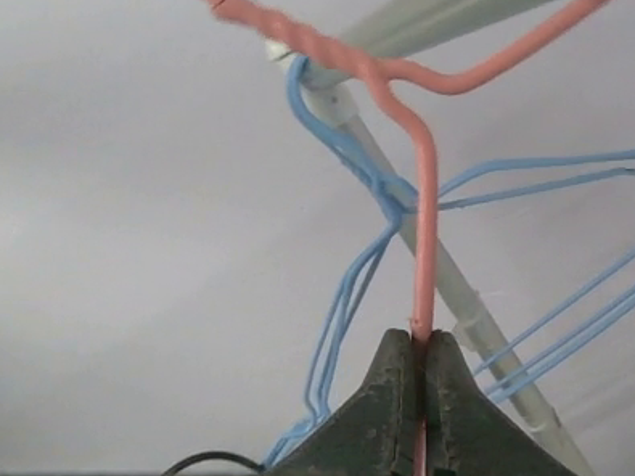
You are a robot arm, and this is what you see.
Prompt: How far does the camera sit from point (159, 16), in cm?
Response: Estimated at 63.2 centimeters.

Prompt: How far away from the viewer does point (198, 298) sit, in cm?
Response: Its depth is about 72.1 centimeters.

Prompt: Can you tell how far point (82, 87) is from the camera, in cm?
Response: 66.4 centimeters.

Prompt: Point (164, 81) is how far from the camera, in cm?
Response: Roughly 65.1 centimeters.

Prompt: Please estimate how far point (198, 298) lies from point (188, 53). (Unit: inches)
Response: Around 9.3 inches, point to point.

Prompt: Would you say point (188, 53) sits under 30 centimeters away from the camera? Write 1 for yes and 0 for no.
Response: 0

